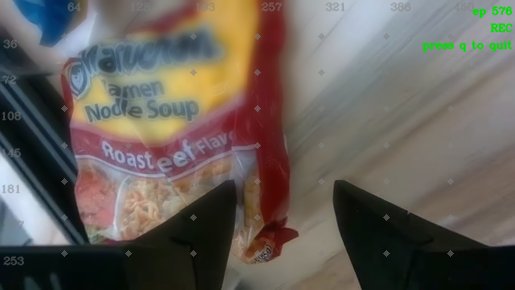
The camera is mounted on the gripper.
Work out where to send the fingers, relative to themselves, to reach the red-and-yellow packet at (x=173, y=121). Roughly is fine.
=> You'd move 2 inches to the left, 1 inch up and 0 inches forward.
